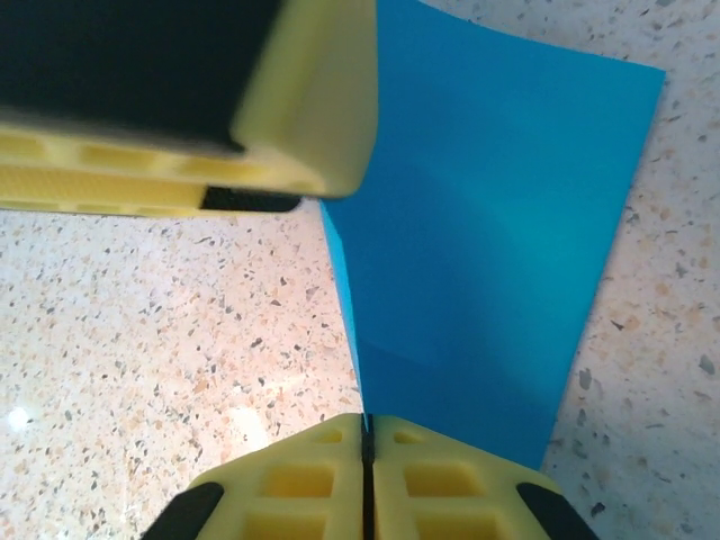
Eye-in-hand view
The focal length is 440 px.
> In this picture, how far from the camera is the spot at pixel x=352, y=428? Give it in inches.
3.2 inches
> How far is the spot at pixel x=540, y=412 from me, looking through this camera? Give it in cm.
11.1 centimeters
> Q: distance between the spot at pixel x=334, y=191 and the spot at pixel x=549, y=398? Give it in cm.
8.1 centimeters
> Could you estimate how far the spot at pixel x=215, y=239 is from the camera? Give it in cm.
16.5 centimeters
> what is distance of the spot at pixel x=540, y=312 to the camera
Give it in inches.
4.6 inches
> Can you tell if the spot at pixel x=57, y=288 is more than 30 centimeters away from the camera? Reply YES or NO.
NO
